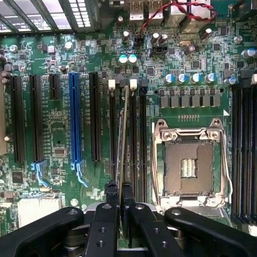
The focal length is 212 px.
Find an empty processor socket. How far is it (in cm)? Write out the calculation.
Pixel: (190, 166)
Opposite edges: (189, 141), (189, 195)
Span in pixels = 195 - 141 = 54 px
Actual span: about 5.6 cm
Distance from the camera = focal length * actual span / span in pixels = 212 * 5.6 / 54 = 22.0 cm
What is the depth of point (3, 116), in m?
0.22
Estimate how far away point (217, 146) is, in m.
0.22
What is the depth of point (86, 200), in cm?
22.7
